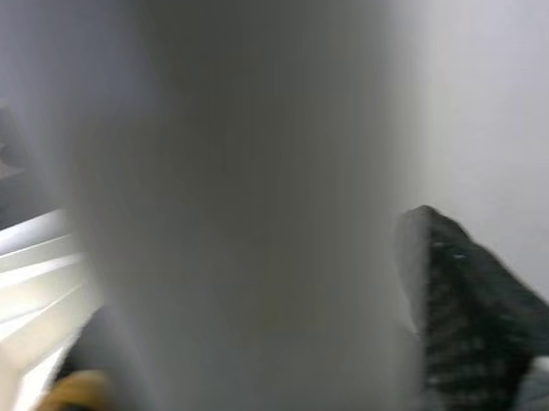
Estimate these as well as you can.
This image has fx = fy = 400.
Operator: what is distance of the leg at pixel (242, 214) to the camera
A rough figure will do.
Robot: 58 millimetres from the camera.
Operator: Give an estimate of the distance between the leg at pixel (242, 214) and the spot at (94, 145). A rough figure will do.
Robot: It comes to 22 millimetres.
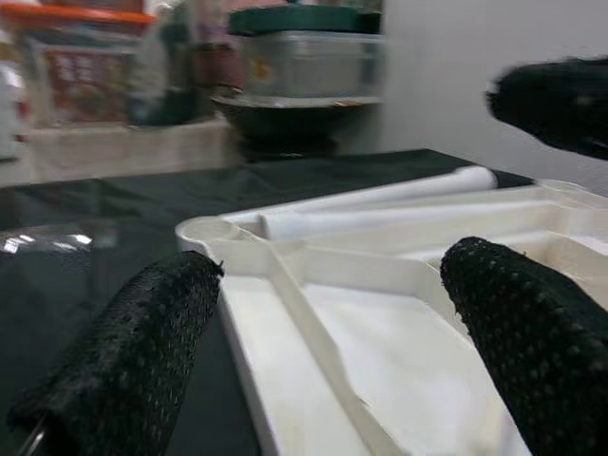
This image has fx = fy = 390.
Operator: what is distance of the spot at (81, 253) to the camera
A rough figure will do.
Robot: 366 millimetres from the camera.
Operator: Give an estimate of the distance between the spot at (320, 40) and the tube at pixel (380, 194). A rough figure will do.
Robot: It comes to 516 millimetres.
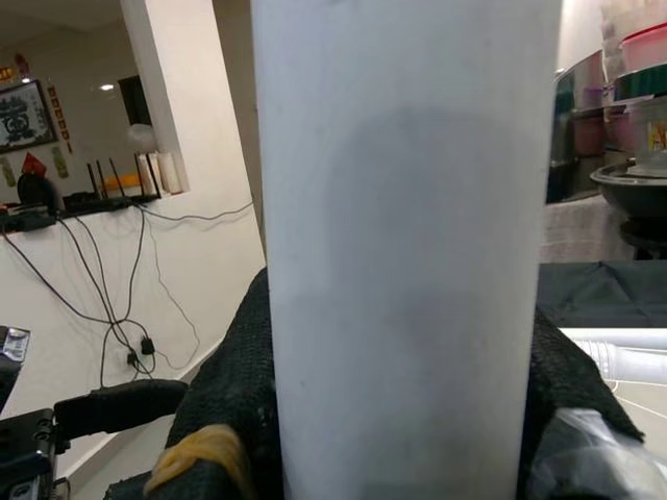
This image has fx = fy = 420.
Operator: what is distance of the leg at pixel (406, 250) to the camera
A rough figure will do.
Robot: 56 millimetres from the camera.
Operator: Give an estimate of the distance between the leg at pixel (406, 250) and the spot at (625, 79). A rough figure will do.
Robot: It comes to 981 millimetres.
